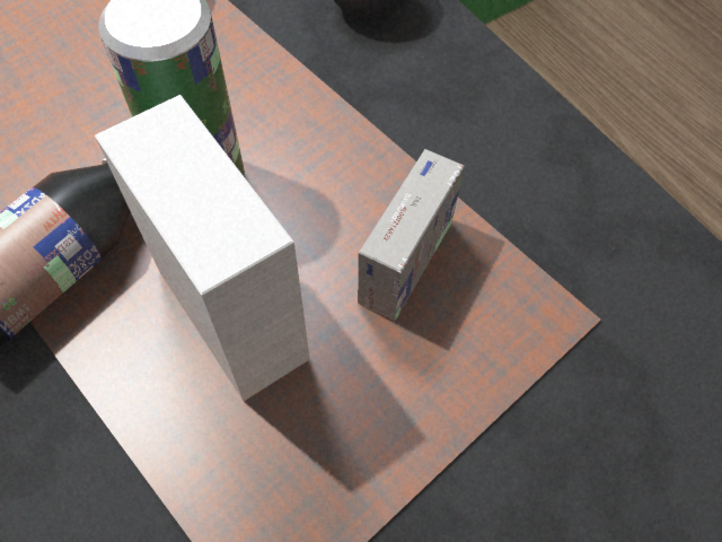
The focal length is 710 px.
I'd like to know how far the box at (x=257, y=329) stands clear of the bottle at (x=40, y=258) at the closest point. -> 0.02 metres
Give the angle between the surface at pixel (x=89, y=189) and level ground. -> 35 deg
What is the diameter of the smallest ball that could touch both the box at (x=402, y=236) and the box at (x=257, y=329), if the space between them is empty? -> 0.04 metres
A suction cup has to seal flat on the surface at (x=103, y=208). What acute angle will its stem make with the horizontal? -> 34 deg
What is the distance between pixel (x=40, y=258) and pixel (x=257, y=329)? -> 0.13 metres
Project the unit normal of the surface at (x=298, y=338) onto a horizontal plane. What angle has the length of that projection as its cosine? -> 0 deg
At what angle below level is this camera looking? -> 60 deg
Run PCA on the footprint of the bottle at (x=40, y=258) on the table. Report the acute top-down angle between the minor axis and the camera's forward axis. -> 51 deg
